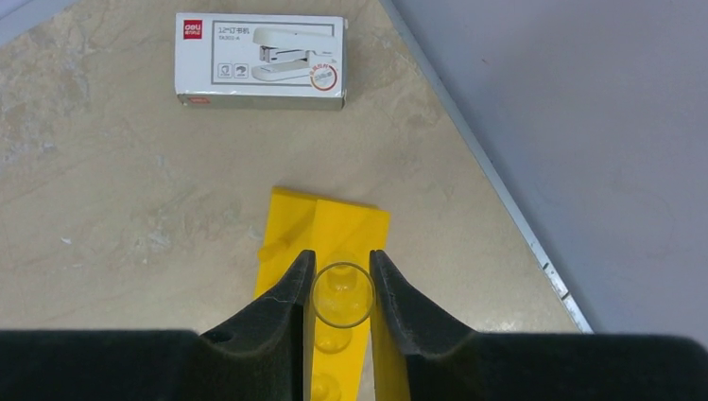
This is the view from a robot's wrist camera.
Tell me the distance from the viewpoint to the point at [170, 29]. [cm] Leave out the unit.
30.0
How far back from the lens is the point at [72, 170]? [cm] Leave out the unit.
29.3
Estimate depth: the point at [630, 268]. [cm] Leave out the unit.
32.0
Straight-line distance, the point at [170, 29] to the point at [189, 224]? [cm] Leave out the unit.
14.2
So how far away from us is the point at [248, 231] in this picture? [cm] Leave out the unit.
29.9
